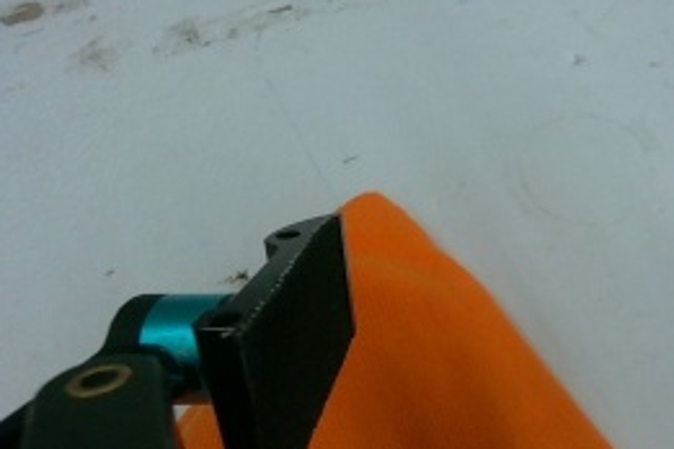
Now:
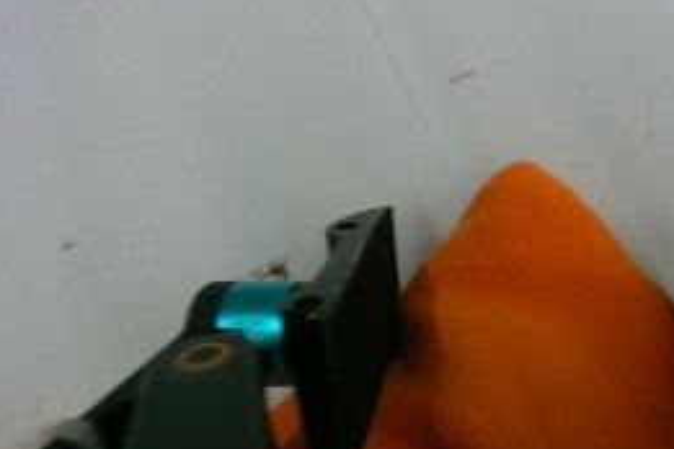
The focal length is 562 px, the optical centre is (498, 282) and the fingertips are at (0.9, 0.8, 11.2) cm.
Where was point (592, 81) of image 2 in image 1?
[427, 155]
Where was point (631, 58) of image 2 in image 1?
[450, 141]
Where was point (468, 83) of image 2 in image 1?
[354, 163]
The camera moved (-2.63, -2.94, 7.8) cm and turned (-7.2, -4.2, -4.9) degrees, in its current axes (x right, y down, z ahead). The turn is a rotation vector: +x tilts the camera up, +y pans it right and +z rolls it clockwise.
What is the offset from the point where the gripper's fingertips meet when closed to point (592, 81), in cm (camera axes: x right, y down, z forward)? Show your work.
Same point in image 1: (427, 155)
Lens distortion: small
With the camera's turn undone = (427, 155) rotated by (7.2, 4.2, 4.9) degrees = (481, 75)
Shift in x = 481 - 592 = -111 px
Pixels from centre = 481 - 498 = -17 px
Depth = (focal length × move right - pixels from centre × move ahead) / shift = (562 × (-2.63) - (-17) × 7.8) / (-111) = (-1478.06 - (-132.6)) / (-111) = -1345.46 / (-111) = 12.1 cm
Right of the camera = (x - centre x) × depth / focal length = (592 - 498) × 12.1 / 562 = 2.0 cm
Down from the camera = (y - centre y) × depth / focal length = (81 - 282) × 12.1 / 562 = -4.3 cm
From the fingertips = (right, down, depth) - fingertips = (2.0, -4.3, 12.1) - (0.9, 0.8, 11.2) = (1.1, -5.1, 0.9) cm
Between the fingers? no
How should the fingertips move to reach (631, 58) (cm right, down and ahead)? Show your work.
Same point in image 1: (450, 141)
Lens distortion: small
With the camera's turn undone = (450, 141) rotated by (7.2, 4.2, 4.9) degrees = (506, 62)
Shift in x = 506 - 631 = -125 px
Pixels from centre = 506 - 498 = 8 px
Depth = (focal length × move right - pixels from centre × move ahead) / shift = (562 × (-2.63) - 8 × 7.8) / (-125) = (-1478.06 - 62.4) / (-125) = -1540.46 / (-125) = 12.3 cm
Right of the camera = (x - centre x) × depth / focal length = (631 - 498) × 12.3 / 562 = 2.9 cm
Down from the camera = (y - centre y) × depth / focal length = (58 - 282) × 12.3 / 562 = -4.9 cm
From the fingertips = (right, down, depth) - fingertips = (2.9, -4.9, 12.3) - (0.9, 0.8, 11.2) = (2.0, -5.7, 1.1) cm
Between the fingers? no
